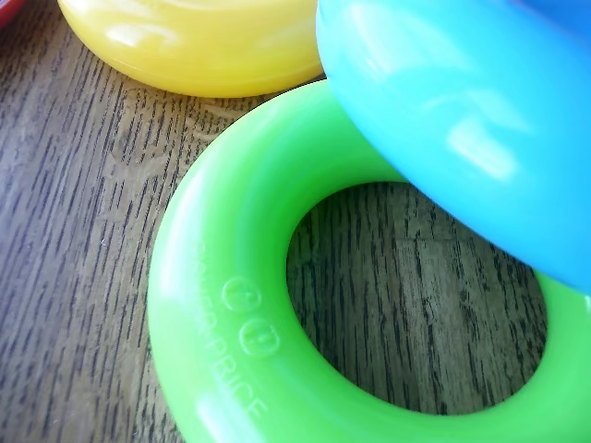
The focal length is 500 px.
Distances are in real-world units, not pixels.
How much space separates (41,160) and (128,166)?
21mm

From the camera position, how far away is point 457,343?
0.344ft

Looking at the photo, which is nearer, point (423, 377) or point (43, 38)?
point (423, 377)

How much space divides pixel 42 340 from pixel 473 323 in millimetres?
90

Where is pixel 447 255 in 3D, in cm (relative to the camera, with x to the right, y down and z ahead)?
(3.7, 1.0, 11.6)

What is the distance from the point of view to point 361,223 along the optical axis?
11.8cm

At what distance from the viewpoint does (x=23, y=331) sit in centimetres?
9.7

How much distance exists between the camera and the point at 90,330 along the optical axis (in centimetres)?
9.8

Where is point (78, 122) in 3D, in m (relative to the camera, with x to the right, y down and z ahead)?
(-0.056, -0.024, 0.127)

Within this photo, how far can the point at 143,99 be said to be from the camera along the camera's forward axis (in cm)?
13.5

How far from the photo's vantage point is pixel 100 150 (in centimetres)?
12.3

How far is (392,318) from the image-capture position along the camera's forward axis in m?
0.11

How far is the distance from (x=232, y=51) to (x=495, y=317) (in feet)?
0.29

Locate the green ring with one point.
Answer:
(222, 305)

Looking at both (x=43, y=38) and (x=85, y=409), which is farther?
(x=43, y=38)

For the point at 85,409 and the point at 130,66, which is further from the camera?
the point at 130,66

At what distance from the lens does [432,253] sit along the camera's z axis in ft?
0.38
